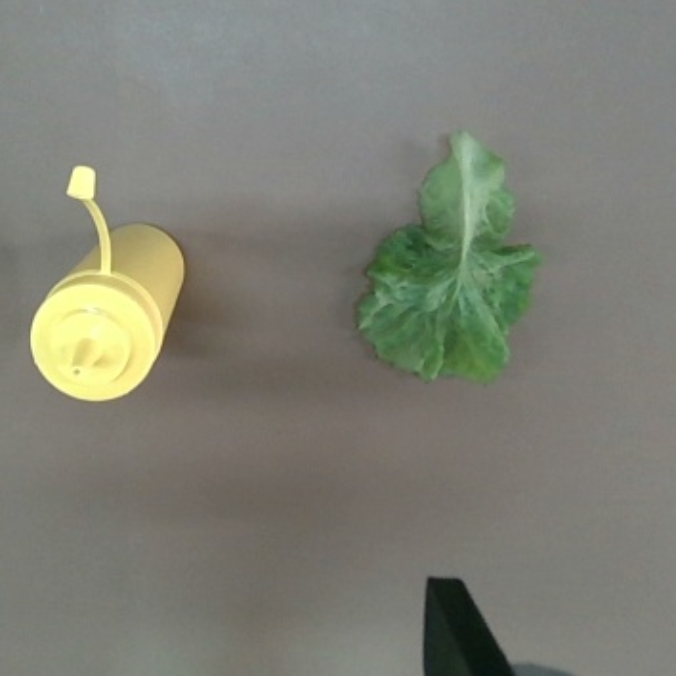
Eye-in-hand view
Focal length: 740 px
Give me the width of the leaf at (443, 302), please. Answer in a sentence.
I'd put it at 10.8 cm.
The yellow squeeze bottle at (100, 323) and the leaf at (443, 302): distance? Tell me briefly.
roughly 25.4 cm
